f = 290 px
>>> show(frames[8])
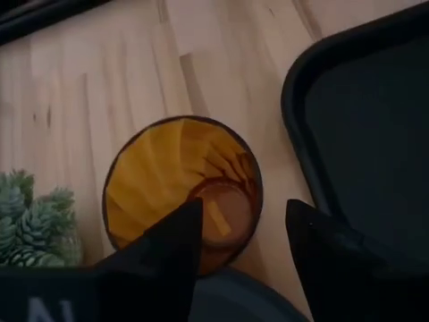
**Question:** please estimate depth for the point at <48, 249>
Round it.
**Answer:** about 0.19 m

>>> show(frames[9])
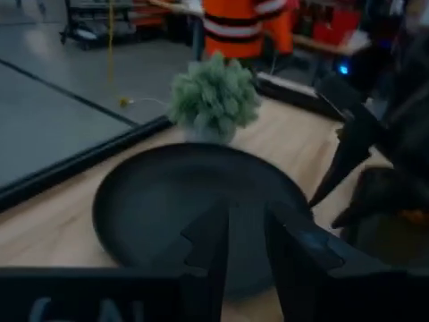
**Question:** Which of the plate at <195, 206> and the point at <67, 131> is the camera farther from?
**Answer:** the point at <67, 131>

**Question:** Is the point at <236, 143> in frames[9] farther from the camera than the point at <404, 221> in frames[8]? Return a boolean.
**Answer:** true

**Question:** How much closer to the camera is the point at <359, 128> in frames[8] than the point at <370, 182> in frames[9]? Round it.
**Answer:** 0.20 m

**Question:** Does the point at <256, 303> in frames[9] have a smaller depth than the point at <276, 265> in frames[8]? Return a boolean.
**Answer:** false

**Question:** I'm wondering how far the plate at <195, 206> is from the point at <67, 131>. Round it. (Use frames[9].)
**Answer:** about 1.96 m

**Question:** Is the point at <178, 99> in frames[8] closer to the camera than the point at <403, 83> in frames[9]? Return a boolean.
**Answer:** false

